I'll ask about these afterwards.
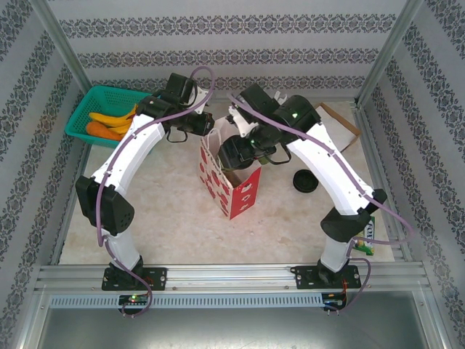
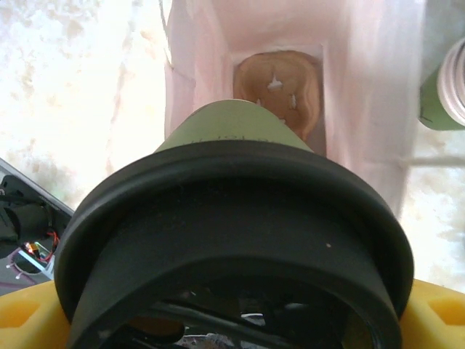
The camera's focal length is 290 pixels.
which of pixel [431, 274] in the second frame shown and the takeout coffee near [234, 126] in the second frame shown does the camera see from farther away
pixel [431, 274] in the second frame shown
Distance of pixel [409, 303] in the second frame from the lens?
about 6.8 centimetres
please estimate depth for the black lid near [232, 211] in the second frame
about 5.3 centimetres
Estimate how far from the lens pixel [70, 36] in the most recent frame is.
about 46.4 centimetres
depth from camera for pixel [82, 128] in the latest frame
about 46.5 centimetres
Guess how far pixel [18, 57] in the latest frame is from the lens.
about 49.0 centimetres
